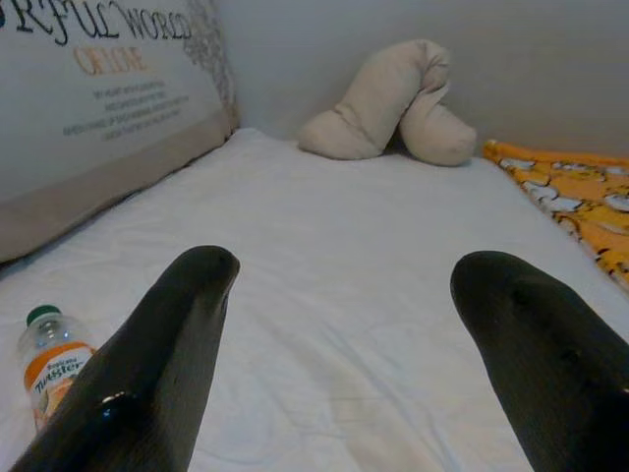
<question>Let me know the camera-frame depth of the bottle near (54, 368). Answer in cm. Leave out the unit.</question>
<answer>29.9</answer>
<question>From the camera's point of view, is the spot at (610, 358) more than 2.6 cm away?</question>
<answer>Yes.</answer>
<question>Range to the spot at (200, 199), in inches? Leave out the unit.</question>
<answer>29.3</answer>
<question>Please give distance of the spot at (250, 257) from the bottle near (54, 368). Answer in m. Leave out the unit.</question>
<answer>0.289</answer>
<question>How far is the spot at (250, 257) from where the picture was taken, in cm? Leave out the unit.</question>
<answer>56.0</answer>
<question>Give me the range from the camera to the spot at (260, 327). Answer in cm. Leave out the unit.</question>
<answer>42.3</answer>
